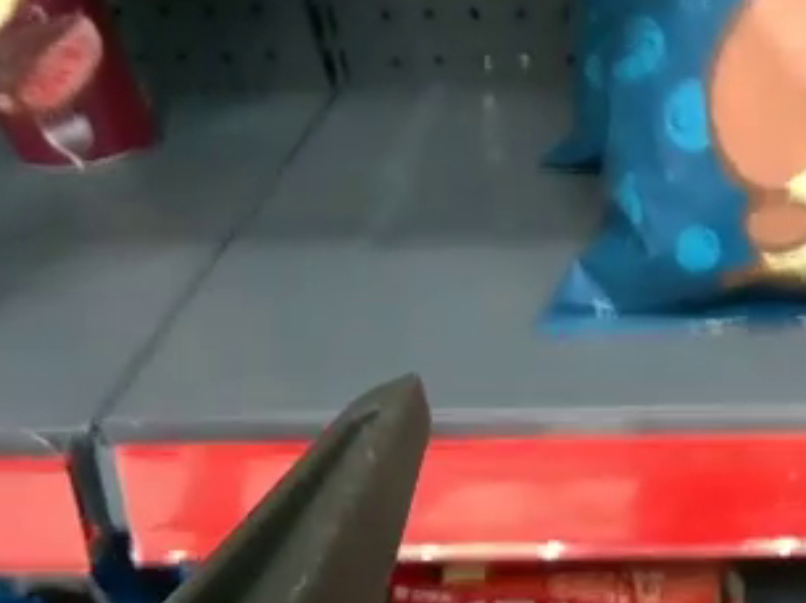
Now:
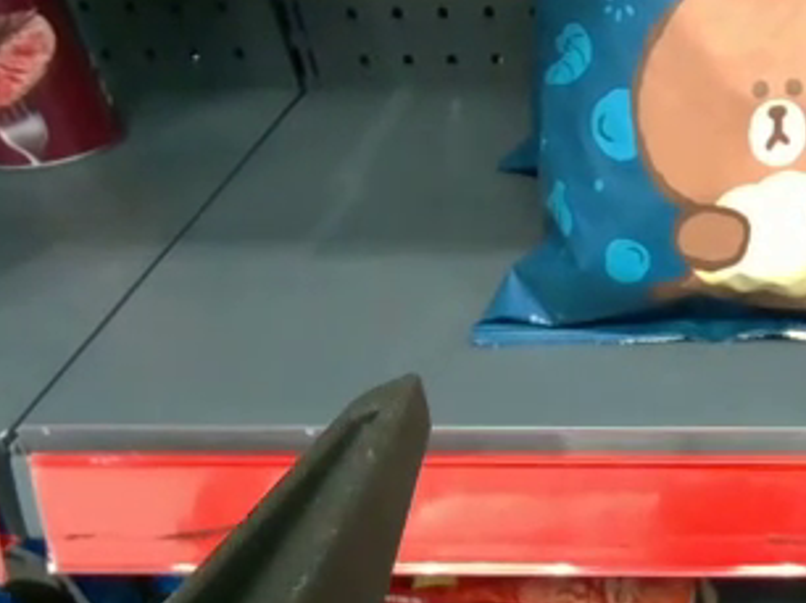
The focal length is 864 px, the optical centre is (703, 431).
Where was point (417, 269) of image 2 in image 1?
[473, 262]
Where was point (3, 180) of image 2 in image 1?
[50, 181]
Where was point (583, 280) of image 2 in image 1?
[651, 268]
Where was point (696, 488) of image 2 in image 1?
[769, 467]
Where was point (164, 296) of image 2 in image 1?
[226, 292]
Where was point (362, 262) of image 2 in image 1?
[418, 256]
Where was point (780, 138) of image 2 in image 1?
out of view
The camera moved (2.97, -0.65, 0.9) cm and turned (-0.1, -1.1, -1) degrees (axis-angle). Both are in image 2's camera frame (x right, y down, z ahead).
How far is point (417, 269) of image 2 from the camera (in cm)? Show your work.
Match in image 1: (473, 262)
Lens distortion: small
Corrected for the turn = (473, 262) rotated by (0.1, 1.1, 1) degrees = (494, 257)
Shift in x = 494 - 417 = 77 px
Pixels from centre = 494 - 703 = -209 px
Depth = (focal length · move right - pixels from centre · move ahead) / shift = (864 · 2.97 - (-209) · 0.9) / 77 = (2566.08 - (-188.1)) / 77 = 2754.18 / 77 = 35.8 cm
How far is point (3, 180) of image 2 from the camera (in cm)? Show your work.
Match in image 1: (50, 181)
Lens distortion: small
Corrected for the turn = (50, 181) rotated by (0.1, 1.1, 1) degrees = (80, 172)
Shift in x = 80 - 3 = 77 px
Pixels from centre = 80 - 703 = -623 px
Depth = (focal length · move right - pixels from centre · move ahead) / shift = (864 · 2.97 - (-623) · 0.9) / 77 = (2566.08 - (-560.7)) / 77 = 3126.78 / 77 = 40.6 cm
